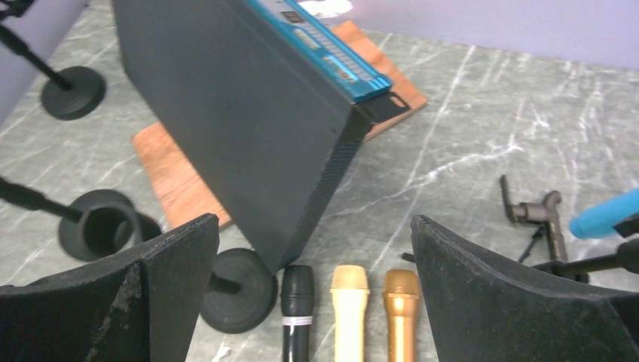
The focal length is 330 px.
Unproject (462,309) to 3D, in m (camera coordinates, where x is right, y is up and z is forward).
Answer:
(0.039, -0.037, 0.091)

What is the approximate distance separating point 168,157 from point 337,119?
0.384 m

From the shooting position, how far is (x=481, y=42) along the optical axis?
58.0 centimetres

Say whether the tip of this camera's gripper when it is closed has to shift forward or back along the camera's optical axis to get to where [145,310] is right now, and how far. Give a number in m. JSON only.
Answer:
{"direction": "back", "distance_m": 0.059}

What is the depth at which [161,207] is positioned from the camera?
19.50 inches

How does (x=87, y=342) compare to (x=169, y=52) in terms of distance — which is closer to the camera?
(x=87, y=342)

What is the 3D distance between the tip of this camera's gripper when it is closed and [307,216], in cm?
17.1

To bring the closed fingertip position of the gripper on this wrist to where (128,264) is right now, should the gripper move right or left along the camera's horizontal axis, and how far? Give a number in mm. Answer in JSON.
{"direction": "left", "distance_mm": 47}

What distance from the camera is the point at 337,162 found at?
10.52 inches

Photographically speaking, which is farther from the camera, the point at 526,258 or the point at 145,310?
the point at 526,258

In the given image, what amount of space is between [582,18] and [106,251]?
68.5cm

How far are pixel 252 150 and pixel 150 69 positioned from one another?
0.247 metres

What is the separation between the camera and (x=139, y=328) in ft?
0.287

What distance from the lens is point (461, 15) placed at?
54.6cm

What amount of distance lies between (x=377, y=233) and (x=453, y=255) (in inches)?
14.67

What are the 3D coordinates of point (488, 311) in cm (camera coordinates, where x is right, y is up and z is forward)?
(3.8, -3.1, 7.6)

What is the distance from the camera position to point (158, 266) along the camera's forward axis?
9.7 centimetres

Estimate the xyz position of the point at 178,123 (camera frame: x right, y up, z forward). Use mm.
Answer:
(-206, 79, 457)

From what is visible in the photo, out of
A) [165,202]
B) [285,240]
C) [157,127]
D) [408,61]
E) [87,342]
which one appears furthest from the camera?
[408,61]

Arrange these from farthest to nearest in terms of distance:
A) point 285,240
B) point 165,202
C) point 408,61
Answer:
point 408,61 → point 165,202 → point 285,240

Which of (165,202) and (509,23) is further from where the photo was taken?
(509,23)

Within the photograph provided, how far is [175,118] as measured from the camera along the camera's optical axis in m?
0.462

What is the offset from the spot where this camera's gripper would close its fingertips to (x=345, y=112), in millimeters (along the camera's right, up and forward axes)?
(19, 63, 69)

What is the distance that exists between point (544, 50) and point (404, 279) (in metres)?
0.477

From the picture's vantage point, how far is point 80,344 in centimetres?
6.7

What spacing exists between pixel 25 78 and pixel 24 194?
416mm

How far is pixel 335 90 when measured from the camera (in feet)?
0.713
